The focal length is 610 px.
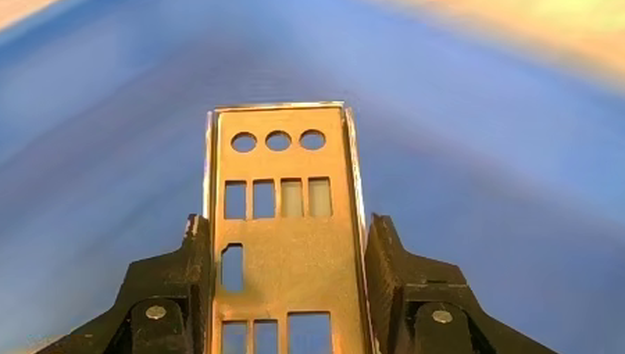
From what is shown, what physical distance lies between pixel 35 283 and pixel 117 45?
20.4cm

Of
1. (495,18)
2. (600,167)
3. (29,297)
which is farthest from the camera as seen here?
(495,18)

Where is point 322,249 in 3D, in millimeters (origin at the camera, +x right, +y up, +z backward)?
(3, -20, -168)

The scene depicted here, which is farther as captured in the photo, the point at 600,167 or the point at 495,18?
the point at 495,18

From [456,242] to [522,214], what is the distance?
47 mm

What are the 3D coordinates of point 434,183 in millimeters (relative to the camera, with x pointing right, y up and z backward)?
(73, -5, -377)

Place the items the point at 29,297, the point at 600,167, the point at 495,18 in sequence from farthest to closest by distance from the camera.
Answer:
1. the point at 495,18
2. the point at 600,167
3. the point at 29,297

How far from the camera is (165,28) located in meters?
0.459

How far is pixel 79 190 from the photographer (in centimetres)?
35.8

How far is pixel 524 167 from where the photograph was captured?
15.34 inches

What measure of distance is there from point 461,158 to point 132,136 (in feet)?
0.694

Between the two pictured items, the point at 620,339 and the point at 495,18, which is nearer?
the point at 620,339

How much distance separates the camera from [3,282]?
31.1cm

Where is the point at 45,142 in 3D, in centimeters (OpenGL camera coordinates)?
(-17.4, 2.3, -38.3)

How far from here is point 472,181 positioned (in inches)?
14.94

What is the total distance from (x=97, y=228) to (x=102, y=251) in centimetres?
1.8

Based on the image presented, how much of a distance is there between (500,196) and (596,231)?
5.6 centimetres

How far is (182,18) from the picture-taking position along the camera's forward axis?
0.467 metres

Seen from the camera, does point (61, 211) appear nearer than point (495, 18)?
Yes

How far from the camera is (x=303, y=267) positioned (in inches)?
6.46

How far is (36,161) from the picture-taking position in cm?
37.3

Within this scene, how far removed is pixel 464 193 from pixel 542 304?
0.265 ft

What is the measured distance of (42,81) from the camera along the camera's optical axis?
16.22 inches
